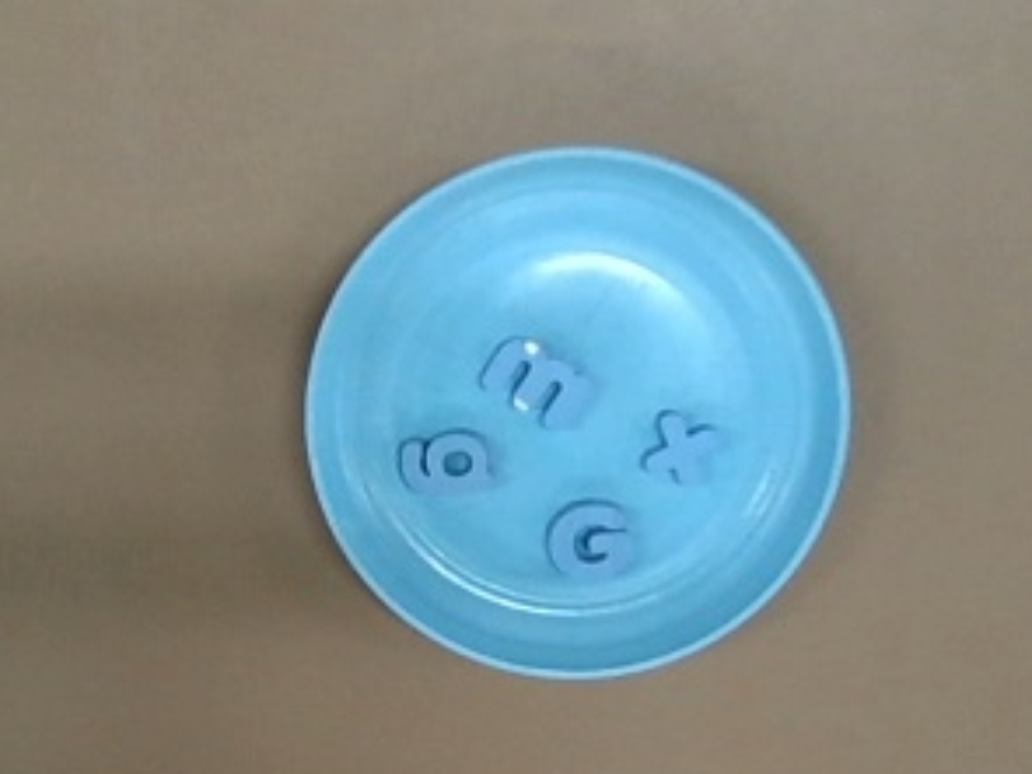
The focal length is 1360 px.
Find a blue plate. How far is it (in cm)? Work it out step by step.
Position in the image: (578, 387)
Edges: (309, 411), (848, 411)
Size in the image = 848 - 309 = 539 px
True size: about 19.7 cm
Depth = focal length * true size / size in the image = 1360 * 19.7 / 539 = 49.7 cm
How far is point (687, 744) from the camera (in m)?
0.548
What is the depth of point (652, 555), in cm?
52.2
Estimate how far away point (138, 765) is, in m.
0.548
